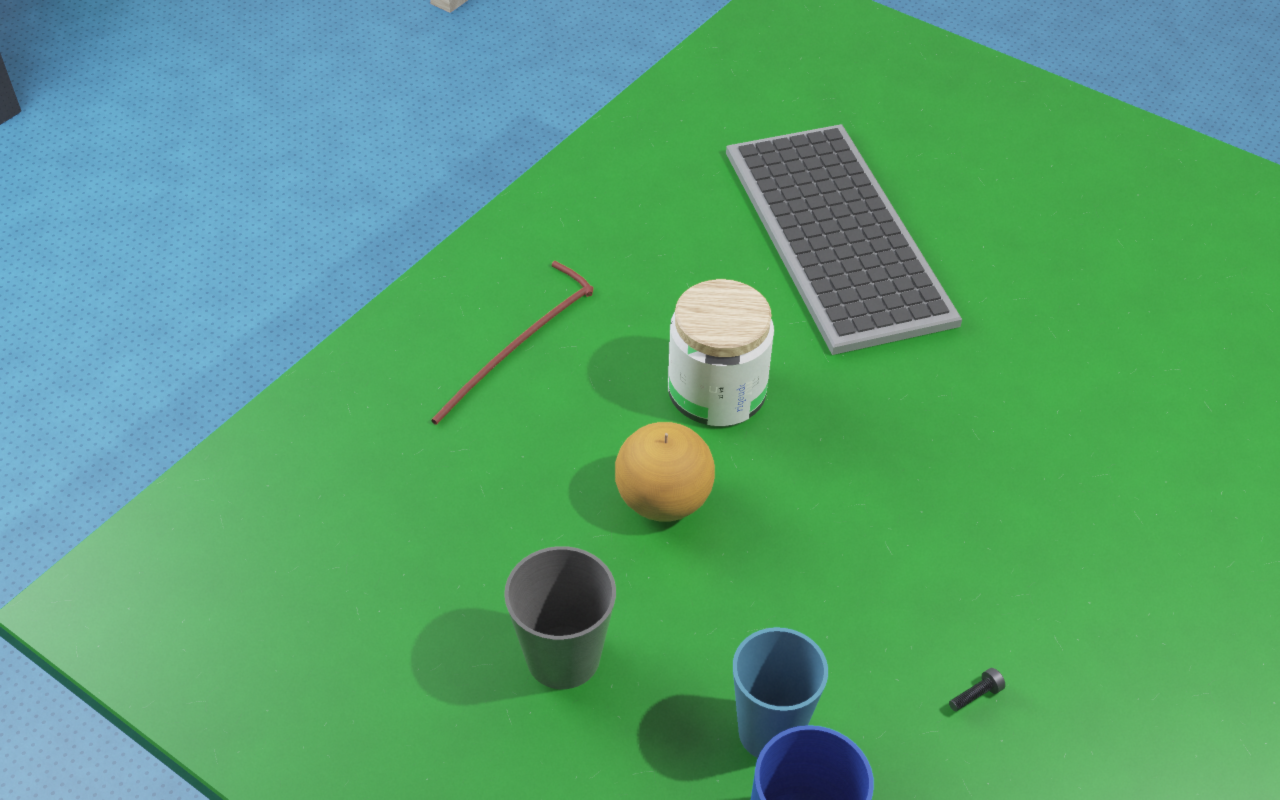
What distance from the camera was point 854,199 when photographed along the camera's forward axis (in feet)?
5.019

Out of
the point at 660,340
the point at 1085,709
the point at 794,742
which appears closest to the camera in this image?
the point at 794,742

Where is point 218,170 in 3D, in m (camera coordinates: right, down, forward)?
(-0.692, -0.377, 2.497)

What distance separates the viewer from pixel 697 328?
1286mm

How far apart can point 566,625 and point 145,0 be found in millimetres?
2036

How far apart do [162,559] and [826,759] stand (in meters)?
0.567

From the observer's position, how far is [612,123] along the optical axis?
1.631 metres

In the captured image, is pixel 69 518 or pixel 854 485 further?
pixel 69 518

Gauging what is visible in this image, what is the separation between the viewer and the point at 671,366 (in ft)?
4.375

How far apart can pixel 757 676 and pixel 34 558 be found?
1.222m

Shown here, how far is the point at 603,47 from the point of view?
2734 millimetres

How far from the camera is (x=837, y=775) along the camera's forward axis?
1077 mm

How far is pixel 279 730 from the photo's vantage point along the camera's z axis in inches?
45.18

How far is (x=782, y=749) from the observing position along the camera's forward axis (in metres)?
1.057

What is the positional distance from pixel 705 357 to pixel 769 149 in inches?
14.84

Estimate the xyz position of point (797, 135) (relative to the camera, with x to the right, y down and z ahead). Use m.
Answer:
(0.165, -0.278, 1.595)
